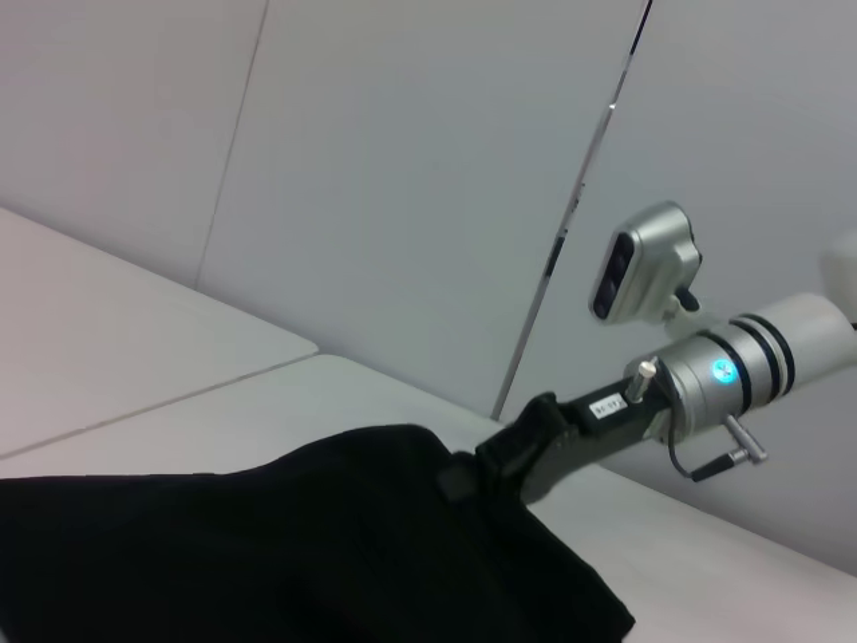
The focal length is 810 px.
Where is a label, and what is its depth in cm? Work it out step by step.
Pixel: (613, 402)
Endpoints: (592, 413), (622, 399)
Size in the image = √((622 − 592)² + (413 − 399)²) = 33 px
Physical size ≈ 2.1 cm
Depth = focal length × physical size / size in the image = 810 × 2.1 / 33 = 51.5 cm
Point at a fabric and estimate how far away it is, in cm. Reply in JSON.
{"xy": [335, 541], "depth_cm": 45.5}
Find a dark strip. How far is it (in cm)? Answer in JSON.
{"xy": [742, 324], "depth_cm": 51.5}
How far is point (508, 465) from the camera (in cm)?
49.3
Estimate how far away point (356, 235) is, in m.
0.892
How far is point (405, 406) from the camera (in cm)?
81.1
